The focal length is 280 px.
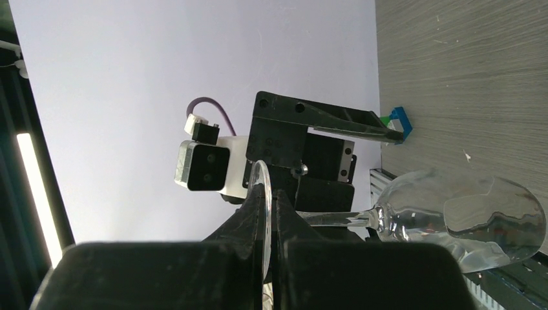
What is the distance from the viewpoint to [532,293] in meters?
0.370

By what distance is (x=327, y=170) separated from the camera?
25.9 cm

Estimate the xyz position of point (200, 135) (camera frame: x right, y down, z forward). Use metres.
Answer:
(-0.067, -0.018, 0.249)

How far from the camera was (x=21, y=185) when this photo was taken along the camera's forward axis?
195.8 centimetres

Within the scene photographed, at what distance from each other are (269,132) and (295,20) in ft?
2.097

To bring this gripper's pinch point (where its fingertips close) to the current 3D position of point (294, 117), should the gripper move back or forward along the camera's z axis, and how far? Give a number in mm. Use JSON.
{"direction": "forward", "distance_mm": 72}

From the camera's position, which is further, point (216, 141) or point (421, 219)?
point (216, 141)

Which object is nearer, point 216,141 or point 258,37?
point 216,141

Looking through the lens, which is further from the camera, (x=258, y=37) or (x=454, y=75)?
(x=258, y=37)

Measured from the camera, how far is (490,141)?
0.408 metres

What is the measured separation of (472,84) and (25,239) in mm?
2642

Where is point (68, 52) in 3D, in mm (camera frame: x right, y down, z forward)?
(-548, -274, 732)

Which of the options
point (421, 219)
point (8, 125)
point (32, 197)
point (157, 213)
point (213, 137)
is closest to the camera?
point (421, 219)

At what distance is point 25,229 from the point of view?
194.7cm

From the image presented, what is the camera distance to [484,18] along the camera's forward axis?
391 mm

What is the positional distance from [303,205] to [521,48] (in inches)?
13.69

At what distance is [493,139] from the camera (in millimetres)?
402

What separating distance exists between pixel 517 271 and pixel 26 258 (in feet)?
8.643

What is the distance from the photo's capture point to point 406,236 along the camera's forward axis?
0.169 metres

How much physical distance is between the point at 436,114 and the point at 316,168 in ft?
1.259

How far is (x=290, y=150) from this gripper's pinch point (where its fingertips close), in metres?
0.094

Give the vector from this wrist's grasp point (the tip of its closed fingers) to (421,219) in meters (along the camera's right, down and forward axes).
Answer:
(0.090, 0.021, 0.017)

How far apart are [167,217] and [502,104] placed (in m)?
0.825

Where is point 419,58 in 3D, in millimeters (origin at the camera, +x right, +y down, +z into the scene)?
(286, -194, 550)

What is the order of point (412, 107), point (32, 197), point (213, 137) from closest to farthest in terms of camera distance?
point (213, 137)
point (412, 107)
point (32, 197)

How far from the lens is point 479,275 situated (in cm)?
45.7

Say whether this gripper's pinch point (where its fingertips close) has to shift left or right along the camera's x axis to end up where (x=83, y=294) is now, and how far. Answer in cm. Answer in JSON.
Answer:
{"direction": "left", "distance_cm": 1.8}
